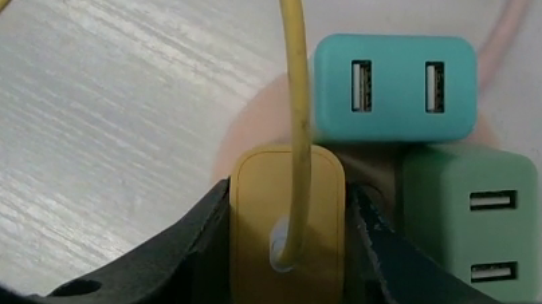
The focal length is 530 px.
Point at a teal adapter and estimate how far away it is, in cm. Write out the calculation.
Pixel: (384, 87)
Endpoints: (395, 35), (395, 141)
Size in the image = 141 - 35 = 106 px
Physical size ≈ 2.7 cm
Depth = focal length · physical size / size in the image = 530 · 2.7 / 106 = 13.5 cm
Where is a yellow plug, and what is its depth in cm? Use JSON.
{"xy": [303, 295], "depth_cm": 12.6}
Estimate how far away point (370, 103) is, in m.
0.132
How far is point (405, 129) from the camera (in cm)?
13.3
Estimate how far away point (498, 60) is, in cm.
18.7
